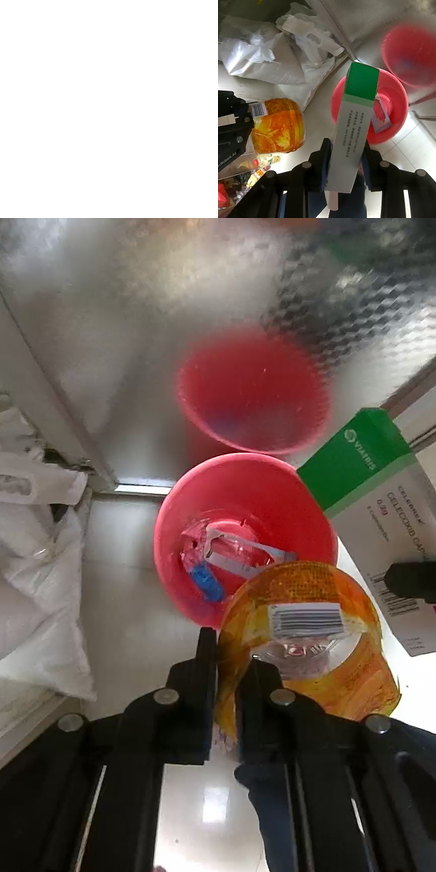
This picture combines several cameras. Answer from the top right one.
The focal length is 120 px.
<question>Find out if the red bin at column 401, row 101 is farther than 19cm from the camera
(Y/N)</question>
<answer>Y</answer>
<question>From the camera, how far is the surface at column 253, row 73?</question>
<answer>It's roughly 30.4cm from the lens.</answer>
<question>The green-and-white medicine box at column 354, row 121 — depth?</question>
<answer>Somewhere near 8.9cm.</answer>
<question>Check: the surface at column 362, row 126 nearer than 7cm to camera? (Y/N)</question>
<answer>N</answer>
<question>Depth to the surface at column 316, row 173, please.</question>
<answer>Roughly 7.3cm.</answer>
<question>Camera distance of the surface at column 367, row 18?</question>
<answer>That's 14.8cm.</answer>
